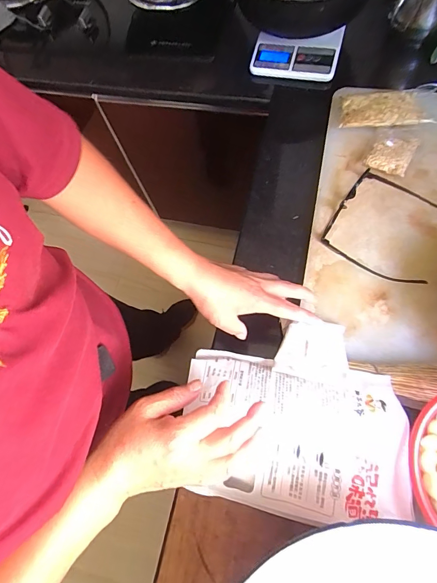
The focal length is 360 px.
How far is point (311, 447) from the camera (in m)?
0.363
